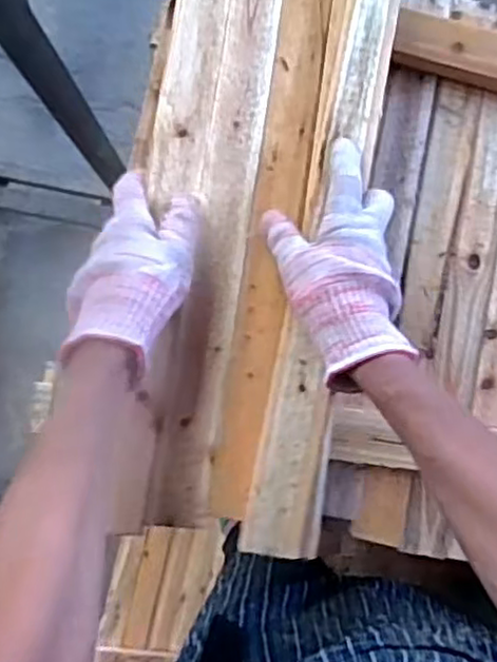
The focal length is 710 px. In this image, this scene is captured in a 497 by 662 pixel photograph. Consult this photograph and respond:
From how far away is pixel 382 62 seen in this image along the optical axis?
0.54 m

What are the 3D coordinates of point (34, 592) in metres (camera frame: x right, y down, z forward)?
(-0.107, 0.131, 0.380)

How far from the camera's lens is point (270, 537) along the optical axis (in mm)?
514

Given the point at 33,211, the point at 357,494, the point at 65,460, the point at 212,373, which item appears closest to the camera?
the point at 65,460

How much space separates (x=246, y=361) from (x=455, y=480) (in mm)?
179

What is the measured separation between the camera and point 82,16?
193.6 cm

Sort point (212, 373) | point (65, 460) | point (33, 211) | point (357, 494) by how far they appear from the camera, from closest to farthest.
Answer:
point (65, 460)
point (212, 373)
point (357, 494)
point (33, 211)

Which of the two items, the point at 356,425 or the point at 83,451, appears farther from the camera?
the point at 356,425

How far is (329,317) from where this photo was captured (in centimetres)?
47.4

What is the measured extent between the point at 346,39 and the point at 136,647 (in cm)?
116.5

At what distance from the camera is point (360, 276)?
1.558 ft

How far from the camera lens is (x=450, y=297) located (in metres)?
0.62

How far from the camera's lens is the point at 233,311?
53.6cm

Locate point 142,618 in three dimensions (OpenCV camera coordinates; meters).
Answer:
(-0.187, 0.517, 1.350)

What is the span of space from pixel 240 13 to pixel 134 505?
0.39 meters

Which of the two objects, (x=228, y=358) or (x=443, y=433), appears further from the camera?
(x=228, y=358)

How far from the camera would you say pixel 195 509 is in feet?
1.73

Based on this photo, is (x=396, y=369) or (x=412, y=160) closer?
(x=396, y=369)

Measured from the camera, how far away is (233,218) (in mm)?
538

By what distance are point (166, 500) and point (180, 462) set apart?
2.8 centimetres

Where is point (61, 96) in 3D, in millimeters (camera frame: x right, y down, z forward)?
(-289, -367, 1091)

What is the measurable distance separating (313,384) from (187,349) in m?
0.10

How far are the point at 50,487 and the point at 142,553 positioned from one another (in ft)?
3.32
